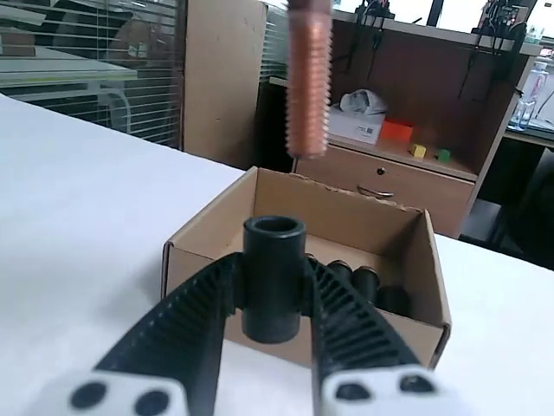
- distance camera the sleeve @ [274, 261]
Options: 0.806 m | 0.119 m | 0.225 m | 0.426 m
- 0.119 m
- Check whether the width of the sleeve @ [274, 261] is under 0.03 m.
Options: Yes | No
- Yes
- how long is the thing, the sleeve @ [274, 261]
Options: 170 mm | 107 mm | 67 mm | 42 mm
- 42 mm
